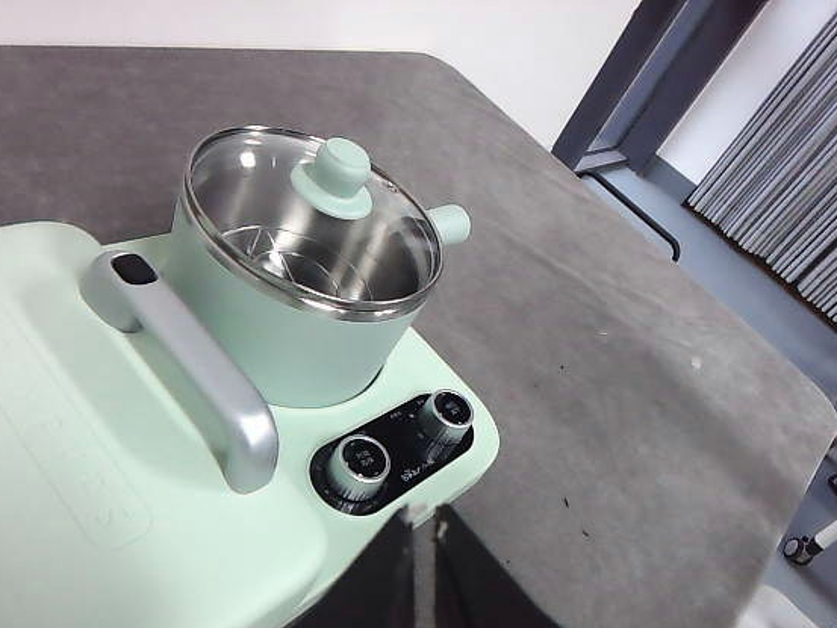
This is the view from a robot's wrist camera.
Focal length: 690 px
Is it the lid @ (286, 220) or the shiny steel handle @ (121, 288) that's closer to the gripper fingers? shiny steel handle
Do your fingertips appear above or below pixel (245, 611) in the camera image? above
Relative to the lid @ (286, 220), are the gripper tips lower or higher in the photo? lower
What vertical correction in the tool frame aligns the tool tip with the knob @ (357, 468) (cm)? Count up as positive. -11.7
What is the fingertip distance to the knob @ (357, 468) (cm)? 26.4
